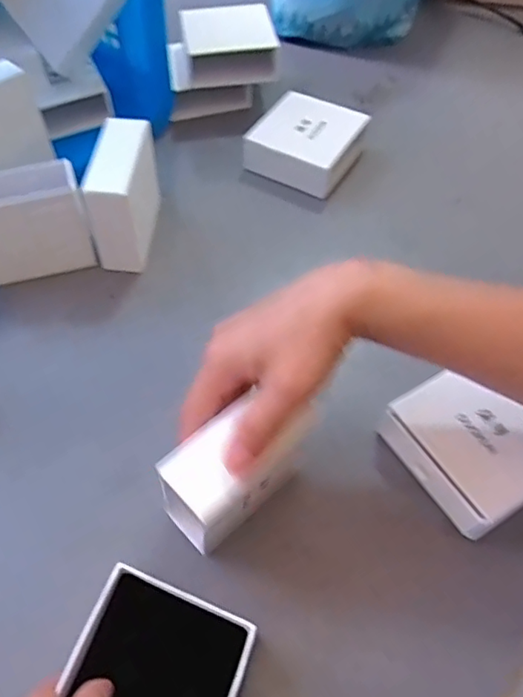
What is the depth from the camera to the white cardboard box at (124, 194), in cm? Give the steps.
Edges: (112, 117), (133, 273)
Real size parallel to the image plane ≈ 13.6 cm
Apparent size = sqrt((133 - 112)^2 + (273 - 117)^2) = 157 px
Focal length ≈ 550 px
Depth = focal length * real size / apparent size = 550 * 13.6 / 157 = 47.6 cm
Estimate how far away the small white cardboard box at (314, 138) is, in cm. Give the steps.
Edges: (256, 122), (355, 162)
Real size parallel to the image plane ≈ 10.6 cm
Apparent size = sqrt((355 - 256)^2 + (162 - 122)^2) = 107 px
Depth = focal length * real size / apparent size = 550 * 10.6 / 107 = 54.5 cm
